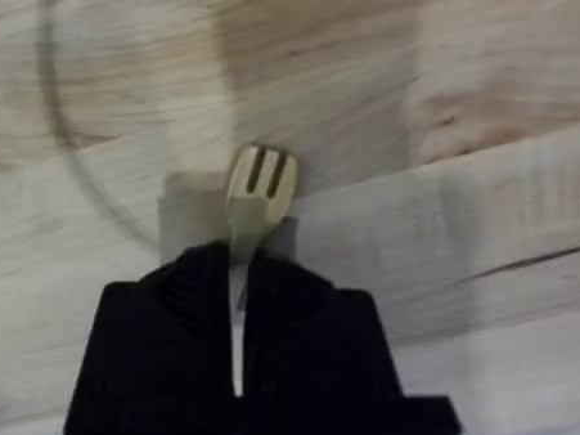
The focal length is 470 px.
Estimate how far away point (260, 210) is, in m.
0.202
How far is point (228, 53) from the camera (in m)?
0.170
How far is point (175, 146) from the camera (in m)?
0.186
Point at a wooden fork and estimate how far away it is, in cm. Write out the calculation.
Position in the image: (259, 187)
Edge pixels: (225, 199), (287, 210)
Apparent size = sqrt((287 - 225)^2 + (210 - 199)^2) = 63 px
Actual size ≈ 2.7 cm
Depth = focal length * actual size / apparent size = 470 * 2.7 / 63 = 20.1 cm
